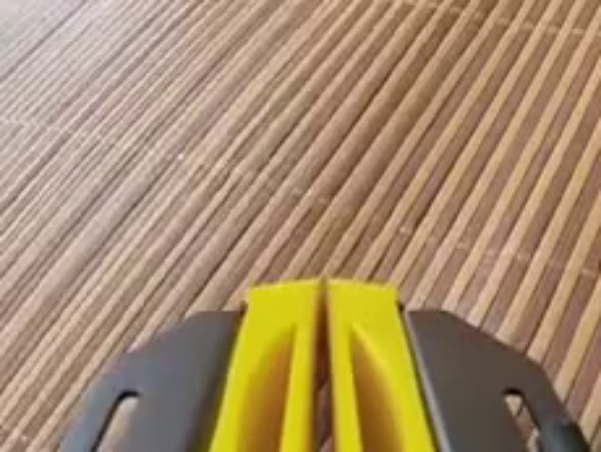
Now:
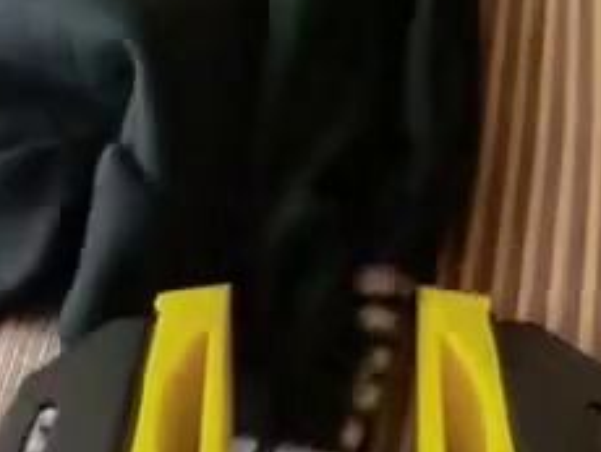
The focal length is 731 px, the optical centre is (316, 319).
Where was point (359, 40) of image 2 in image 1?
moved
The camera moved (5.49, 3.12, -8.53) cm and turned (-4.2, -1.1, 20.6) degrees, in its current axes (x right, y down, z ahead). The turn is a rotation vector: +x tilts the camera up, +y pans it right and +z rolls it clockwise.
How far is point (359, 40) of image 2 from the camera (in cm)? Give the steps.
Same point in image 1: it moved, so can't triangulate
Depth by eye ≈ 20.7 cm
